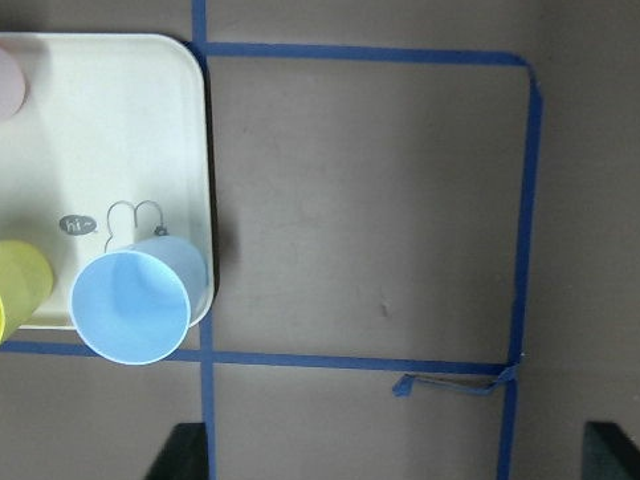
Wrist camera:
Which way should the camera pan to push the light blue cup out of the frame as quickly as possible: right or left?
Right.
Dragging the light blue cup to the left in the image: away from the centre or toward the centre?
Away from the centre.
